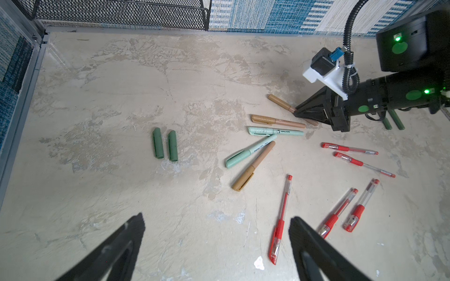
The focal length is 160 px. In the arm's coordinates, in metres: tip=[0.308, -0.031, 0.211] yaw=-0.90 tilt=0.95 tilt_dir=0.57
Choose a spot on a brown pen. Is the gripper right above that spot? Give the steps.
Brown pen: at (241, 182)
Spot straight below the gripper: (197, 224)
Offset right in the image ≈ 0.077 m
Offset up in the image ≈ 0.065 m
Image right, in the arm's axes = (cos(yaw), sin(yaw)) = (cos(-0.90), sin(-0.90)) = (0.622, -0.783)
Image up, in the arm's axes = (-sin(yaw), cos(yaw)) = (0.783, 0.622)
Move = offset right × image right + offset up × image up = 0.077 × (0.622, -0.783) + 0.065 × (0.783, 0.622) = (0.099, -0.020) m
Goal = tip + move = (0.308, -0.031) + (0.099, -0.020) = (0.407, -0.051) m
Distance to move = √(0.099² + (-0.020)²) = 0.101 m
Lined up (within 0.02 m)? 0.101 ≥ 0.02, so no
